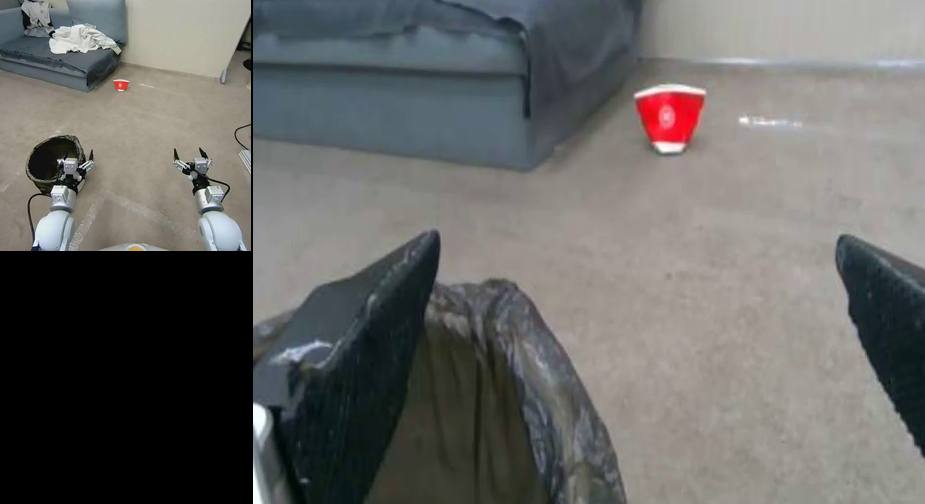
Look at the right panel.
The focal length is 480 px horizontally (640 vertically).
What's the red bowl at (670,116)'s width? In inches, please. 5.0 inches.
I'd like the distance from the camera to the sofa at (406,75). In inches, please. 42.7 inches.
